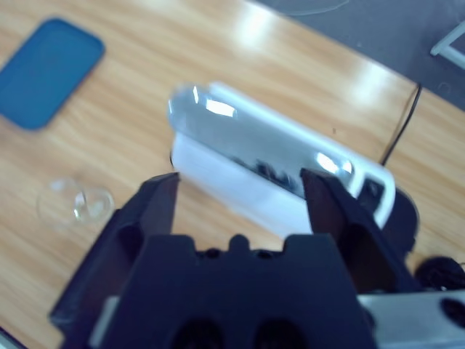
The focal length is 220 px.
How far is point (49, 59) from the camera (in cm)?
43.4
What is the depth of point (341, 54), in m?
0.457
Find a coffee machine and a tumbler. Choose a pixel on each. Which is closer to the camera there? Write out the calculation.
Coffee machine: at (269, 175), depth ≈ 18.2 cm
Tumbler: at (76, 204), depth ≈ 38.6 cm
Comparison: 18.2 < 38.6
Answer: coffee machine
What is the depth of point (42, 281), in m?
0.362
